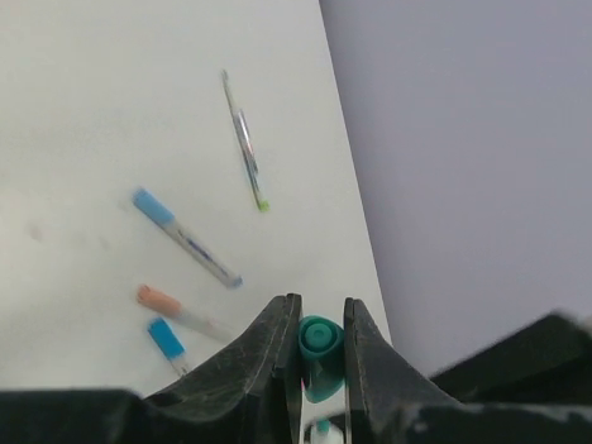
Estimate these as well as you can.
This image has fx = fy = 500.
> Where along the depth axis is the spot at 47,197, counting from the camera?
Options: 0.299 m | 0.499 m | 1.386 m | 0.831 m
0.299 m
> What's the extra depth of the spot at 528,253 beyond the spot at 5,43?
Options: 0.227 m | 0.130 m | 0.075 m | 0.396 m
0.396 m
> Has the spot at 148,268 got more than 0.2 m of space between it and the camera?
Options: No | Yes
Yes
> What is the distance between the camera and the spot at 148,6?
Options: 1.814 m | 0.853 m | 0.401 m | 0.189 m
0.401 m
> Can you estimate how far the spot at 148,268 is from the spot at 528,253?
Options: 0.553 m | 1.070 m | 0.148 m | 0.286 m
0.553 m
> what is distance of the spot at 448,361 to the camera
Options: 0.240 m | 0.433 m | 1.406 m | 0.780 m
0.780 m
